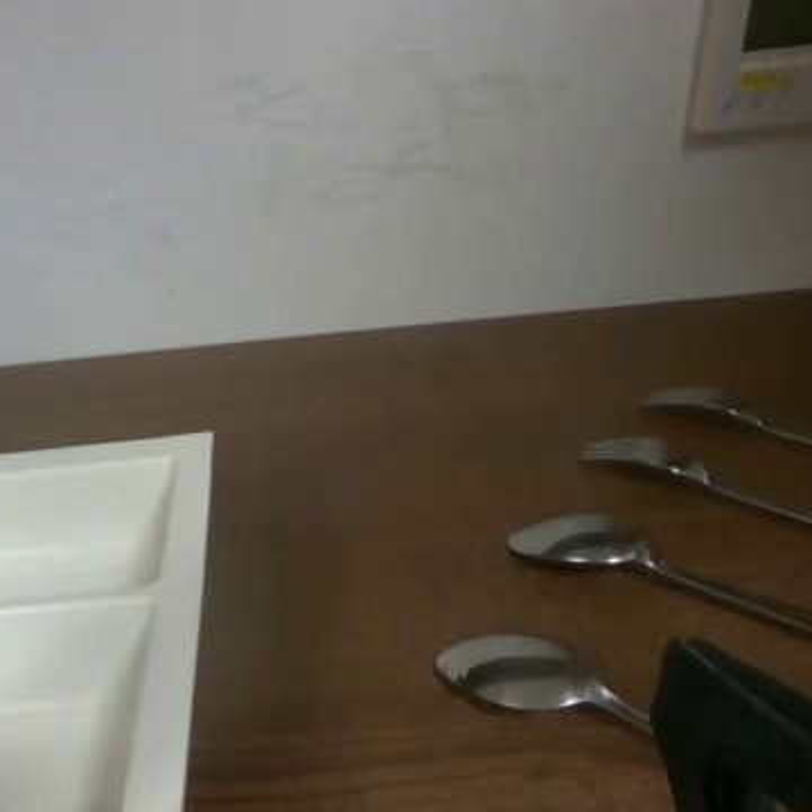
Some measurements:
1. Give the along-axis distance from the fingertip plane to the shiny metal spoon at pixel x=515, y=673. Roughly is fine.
about 16cm
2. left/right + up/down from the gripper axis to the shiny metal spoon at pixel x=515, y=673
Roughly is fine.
9cm to the right; 16cm down
